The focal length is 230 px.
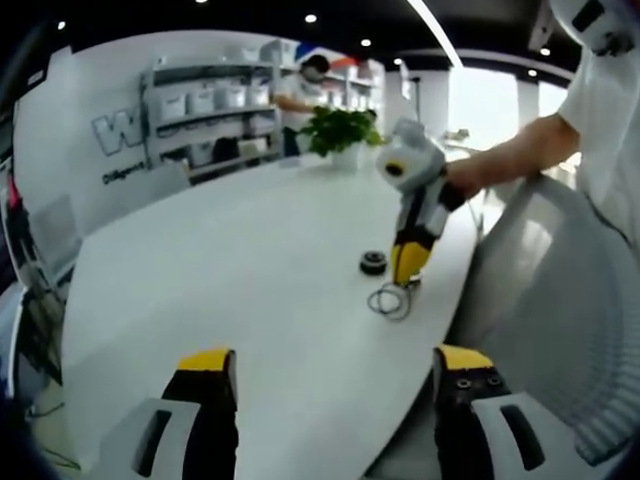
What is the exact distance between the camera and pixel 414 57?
3794 mm

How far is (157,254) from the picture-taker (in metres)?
0.445

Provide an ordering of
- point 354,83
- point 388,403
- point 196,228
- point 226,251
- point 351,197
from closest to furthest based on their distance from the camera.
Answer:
1. point 388,403
2. point 226,251
3. point 196,228
4. point 351,197
5. point 354,83

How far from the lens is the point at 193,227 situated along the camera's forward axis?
56.1 cm

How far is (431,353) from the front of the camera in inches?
8.12

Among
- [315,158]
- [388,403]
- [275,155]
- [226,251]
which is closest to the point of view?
[388,403]

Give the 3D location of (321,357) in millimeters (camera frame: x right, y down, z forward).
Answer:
(1, 123, 221)

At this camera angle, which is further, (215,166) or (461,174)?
(215,166)

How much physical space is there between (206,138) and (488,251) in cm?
289.3

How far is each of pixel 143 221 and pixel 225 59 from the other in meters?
2.032

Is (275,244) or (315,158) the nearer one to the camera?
(275,244)

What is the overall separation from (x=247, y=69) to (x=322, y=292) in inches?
107.65

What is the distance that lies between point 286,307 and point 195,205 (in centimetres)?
64.3

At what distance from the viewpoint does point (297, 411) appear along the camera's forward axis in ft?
0.547

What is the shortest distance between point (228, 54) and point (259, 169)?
5.937 ft

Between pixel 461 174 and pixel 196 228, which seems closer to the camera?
pixel 461 174

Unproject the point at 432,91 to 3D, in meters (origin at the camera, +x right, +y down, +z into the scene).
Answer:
(2.461, -3.331, 3.974)

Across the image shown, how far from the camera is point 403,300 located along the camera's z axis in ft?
0.931

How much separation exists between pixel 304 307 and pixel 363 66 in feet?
15.473

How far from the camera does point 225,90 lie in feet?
5.868

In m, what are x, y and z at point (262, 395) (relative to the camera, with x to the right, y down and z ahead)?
(-0.057, 0.148, 0.182)

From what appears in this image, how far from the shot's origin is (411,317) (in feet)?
0.841

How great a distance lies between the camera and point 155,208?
2.618ft
